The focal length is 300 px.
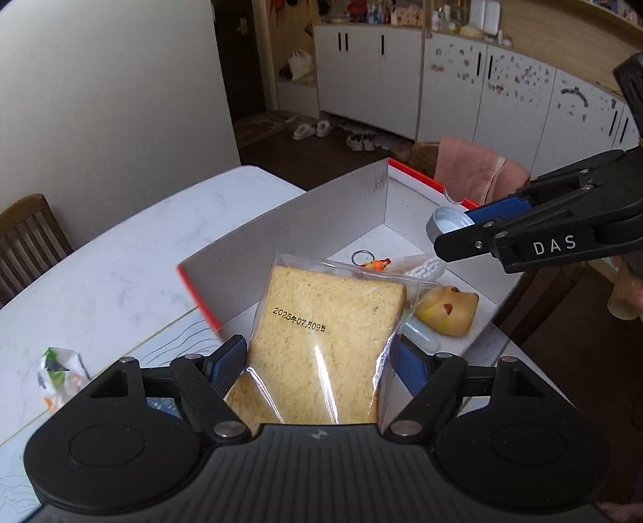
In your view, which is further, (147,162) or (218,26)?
(218,26)

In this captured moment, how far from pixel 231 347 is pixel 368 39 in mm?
2179

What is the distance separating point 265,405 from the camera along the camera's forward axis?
12.7 cm

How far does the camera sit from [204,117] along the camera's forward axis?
1.085m

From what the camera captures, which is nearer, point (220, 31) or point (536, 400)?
point (536, 400)

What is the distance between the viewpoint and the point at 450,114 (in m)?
1.530

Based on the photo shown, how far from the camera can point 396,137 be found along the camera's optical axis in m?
2.045

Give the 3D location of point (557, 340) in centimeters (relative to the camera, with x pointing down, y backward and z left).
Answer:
(30.5, -94.9, -100.8)

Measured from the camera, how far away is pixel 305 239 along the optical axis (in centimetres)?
33.8

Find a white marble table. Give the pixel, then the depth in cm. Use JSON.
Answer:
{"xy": [121, 258], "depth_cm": 41.6}

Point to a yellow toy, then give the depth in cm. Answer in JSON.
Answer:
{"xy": [446, 310], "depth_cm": 26.9}

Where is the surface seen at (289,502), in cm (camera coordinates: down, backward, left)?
(4.0, -4.0, 0.5)

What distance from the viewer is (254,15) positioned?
80.80 inches

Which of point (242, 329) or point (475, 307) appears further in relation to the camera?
point (242, 329)

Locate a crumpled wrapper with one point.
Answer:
[60, 372]

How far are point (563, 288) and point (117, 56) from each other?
1412 millimetres

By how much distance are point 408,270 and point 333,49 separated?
2.261 metres

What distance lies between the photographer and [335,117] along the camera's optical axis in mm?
2379

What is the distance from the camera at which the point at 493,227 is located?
13.3 cm

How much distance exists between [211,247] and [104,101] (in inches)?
39.76

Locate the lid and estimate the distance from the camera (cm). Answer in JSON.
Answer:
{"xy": [444, 223], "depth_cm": 18.6}
